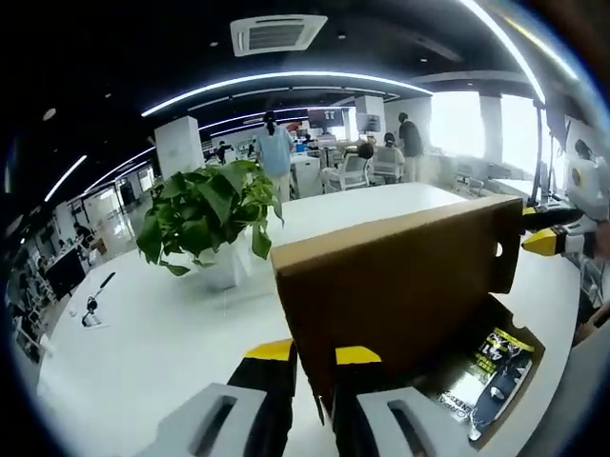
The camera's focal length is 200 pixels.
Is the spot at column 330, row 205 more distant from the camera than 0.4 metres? Yes.
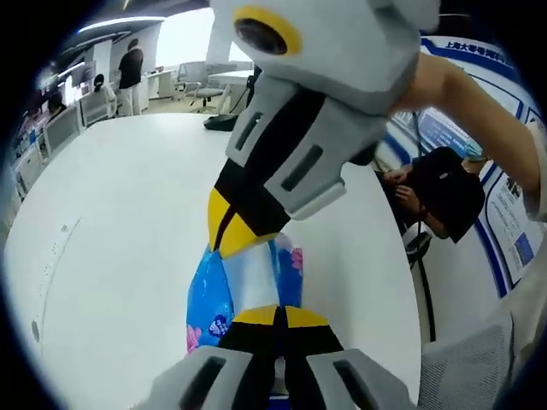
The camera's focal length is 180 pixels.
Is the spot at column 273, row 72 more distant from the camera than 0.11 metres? No.
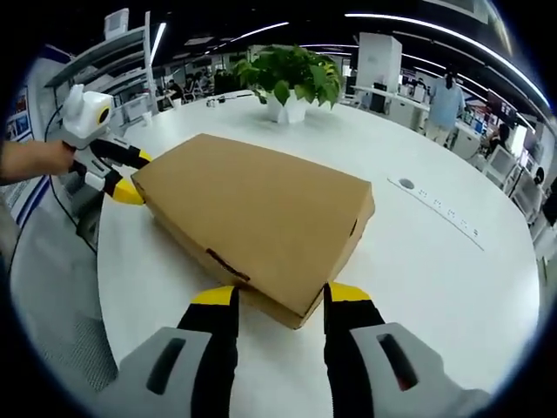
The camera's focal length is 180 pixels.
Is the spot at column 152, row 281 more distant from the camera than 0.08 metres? Yes.
